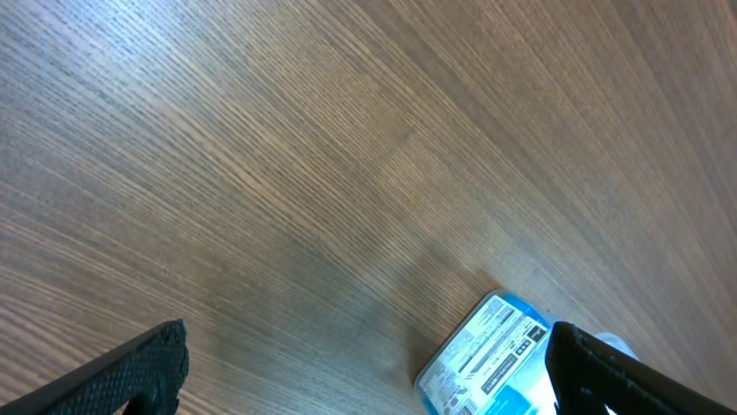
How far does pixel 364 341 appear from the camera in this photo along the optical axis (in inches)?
10.58

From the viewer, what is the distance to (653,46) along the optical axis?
0.30m

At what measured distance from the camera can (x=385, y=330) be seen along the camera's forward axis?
10.73 inches

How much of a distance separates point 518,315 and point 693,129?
25.0 centimetres

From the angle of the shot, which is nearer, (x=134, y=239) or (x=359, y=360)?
(x=134, y=239)

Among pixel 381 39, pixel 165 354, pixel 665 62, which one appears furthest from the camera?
pixel 665 62

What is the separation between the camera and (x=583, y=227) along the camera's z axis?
31.9cm

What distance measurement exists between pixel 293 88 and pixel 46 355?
0.20m

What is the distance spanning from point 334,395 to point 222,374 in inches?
3.21

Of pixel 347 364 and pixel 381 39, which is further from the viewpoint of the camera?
pixel 347 364

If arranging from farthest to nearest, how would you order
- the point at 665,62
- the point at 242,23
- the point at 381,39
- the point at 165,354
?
1. the point at 665,62
2. the point at 381,39
3. the point at 242,23
4. the point at 165,354

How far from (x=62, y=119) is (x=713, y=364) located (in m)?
0.66

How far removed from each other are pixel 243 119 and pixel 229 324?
4.94 inches

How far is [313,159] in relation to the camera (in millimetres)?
227

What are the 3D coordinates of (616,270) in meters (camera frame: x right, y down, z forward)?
(0.231, 0.058, 0.346)

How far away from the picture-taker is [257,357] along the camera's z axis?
0.798 feet

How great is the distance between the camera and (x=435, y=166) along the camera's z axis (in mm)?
257

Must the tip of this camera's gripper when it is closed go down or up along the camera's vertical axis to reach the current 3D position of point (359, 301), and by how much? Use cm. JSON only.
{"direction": "down", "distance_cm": 3.1}

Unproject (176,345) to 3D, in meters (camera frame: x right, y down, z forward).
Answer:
(-0.047, 0.034, 0.091)

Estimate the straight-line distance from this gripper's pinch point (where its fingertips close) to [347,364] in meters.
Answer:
0.19

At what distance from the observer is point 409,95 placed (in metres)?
0.24

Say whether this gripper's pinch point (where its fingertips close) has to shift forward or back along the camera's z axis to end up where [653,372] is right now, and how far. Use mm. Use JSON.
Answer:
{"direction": "back", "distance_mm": 29}

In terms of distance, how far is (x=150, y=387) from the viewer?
81mm

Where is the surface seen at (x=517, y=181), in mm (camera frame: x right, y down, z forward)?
(112, -20, 284)

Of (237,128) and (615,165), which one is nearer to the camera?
(237,128)

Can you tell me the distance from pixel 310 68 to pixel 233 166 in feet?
0.23

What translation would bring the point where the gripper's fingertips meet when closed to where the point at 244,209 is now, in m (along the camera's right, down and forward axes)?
(-0.072, -0.033, 0.125)
